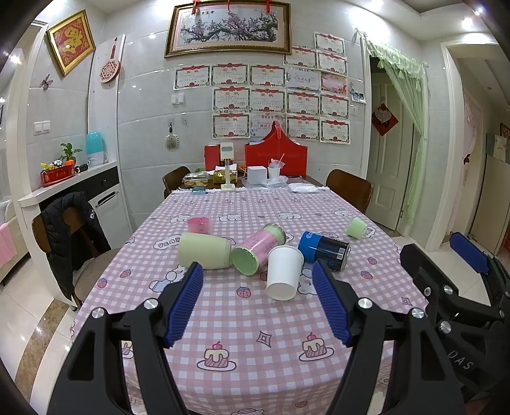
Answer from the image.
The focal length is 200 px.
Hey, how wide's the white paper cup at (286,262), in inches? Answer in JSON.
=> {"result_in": 2.3}
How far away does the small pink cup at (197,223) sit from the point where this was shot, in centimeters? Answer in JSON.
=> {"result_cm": 47.1}
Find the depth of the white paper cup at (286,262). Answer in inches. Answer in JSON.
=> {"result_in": 13.6}
